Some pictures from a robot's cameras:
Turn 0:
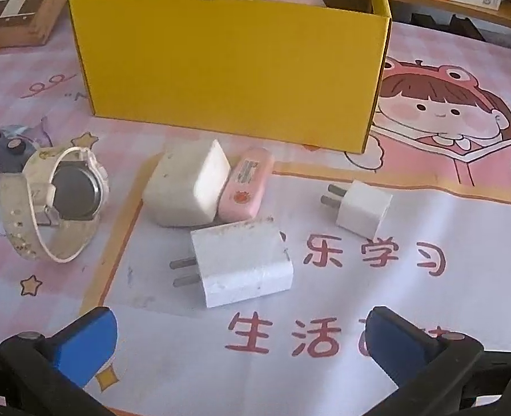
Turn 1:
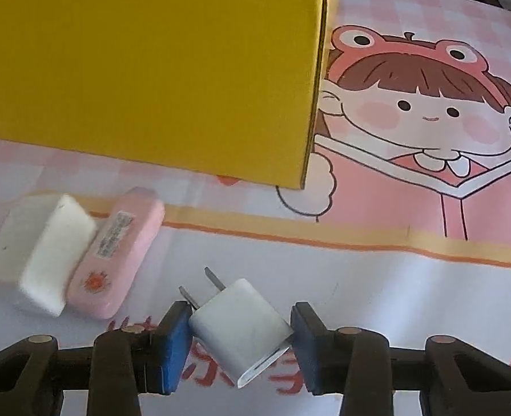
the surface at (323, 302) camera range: 19.7 centimetres
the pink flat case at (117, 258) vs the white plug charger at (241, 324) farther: The pink flat case
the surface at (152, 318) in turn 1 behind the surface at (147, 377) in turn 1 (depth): 9.3 centimetres
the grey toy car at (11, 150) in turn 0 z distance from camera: 27.4 centimetres
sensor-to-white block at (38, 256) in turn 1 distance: 16.8 centimetres
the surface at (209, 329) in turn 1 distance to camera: 13.4 centimetres
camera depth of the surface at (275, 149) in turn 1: 21.3 centimetres
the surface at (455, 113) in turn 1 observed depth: 27.8 centimetres
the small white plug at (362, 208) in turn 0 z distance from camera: 26.6 centimetres
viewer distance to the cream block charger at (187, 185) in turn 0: 25.8 centimetres
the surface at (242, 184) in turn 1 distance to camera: 23.8 centimetres
